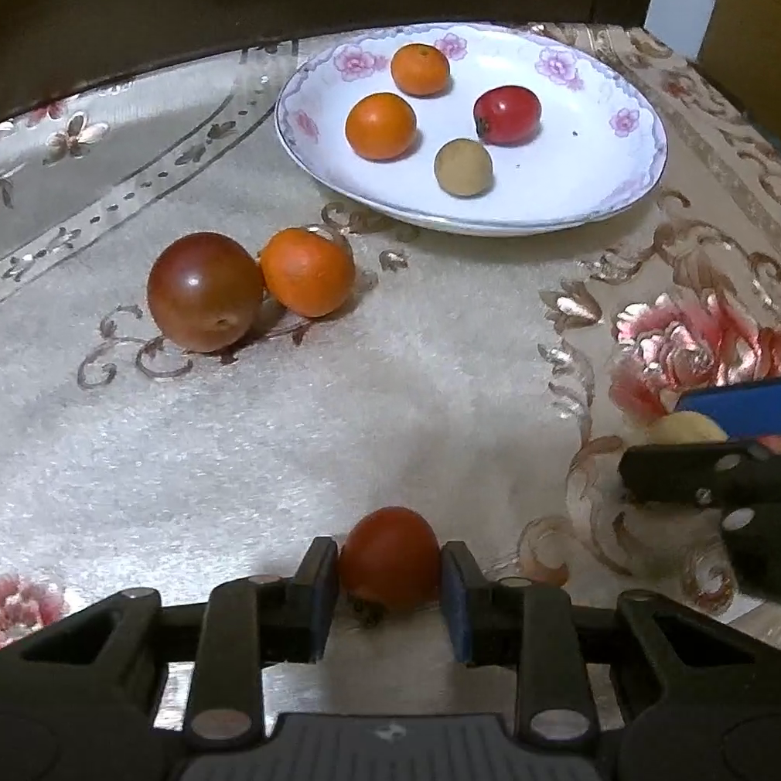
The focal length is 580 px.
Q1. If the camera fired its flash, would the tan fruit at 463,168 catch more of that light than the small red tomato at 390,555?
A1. no

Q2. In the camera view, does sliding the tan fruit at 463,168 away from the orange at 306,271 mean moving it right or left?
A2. right

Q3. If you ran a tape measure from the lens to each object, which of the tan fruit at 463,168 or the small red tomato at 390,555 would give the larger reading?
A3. the tan fruit

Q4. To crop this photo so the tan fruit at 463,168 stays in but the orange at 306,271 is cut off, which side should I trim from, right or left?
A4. left

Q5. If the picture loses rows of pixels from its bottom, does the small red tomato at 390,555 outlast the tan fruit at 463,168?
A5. no

